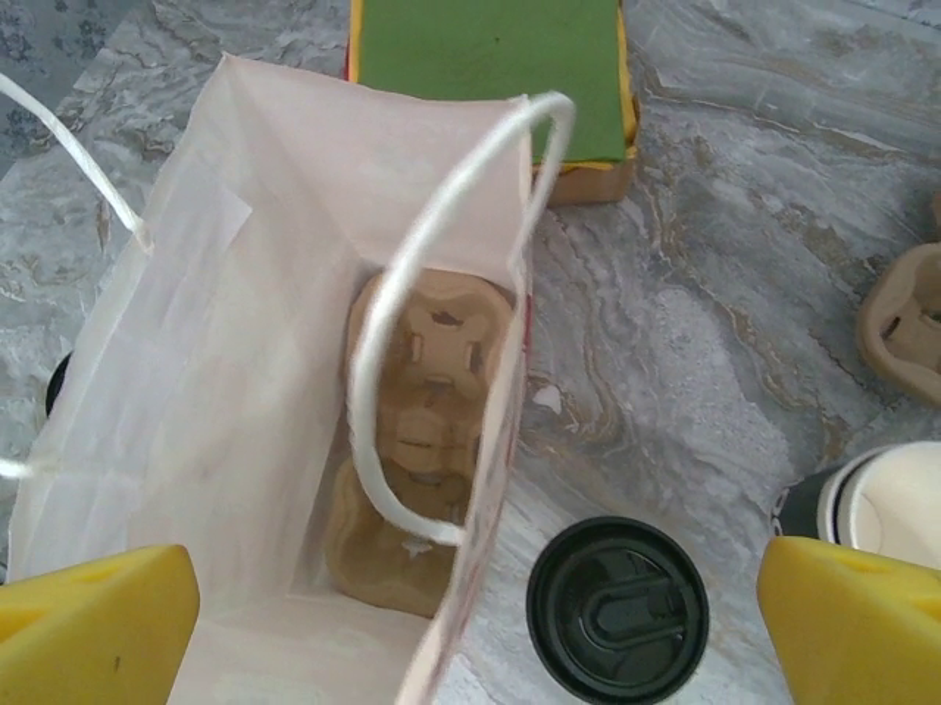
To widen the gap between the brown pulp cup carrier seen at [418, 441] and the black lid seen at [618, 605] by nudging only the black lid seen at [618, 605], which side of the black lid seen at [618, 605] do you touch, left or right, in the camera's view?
left
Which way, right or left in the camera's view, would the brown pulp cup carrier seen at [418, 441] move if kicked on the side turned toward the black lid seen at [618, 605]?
left
